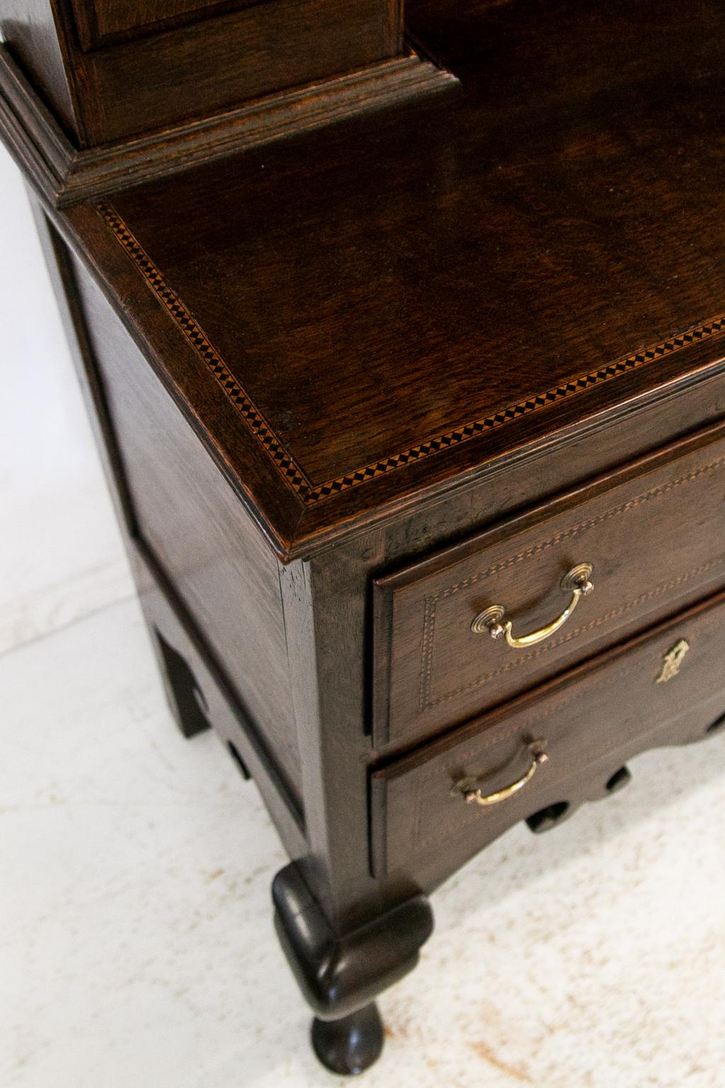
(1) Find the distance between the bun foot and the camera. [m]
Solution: Roughly 1.5 metres.
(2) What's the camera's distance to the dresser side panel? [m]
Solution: Roughly 1.3 metres.
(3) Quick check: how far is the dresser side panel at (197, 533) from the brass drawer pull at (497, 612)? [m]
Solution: Roughly 0.3 metres.
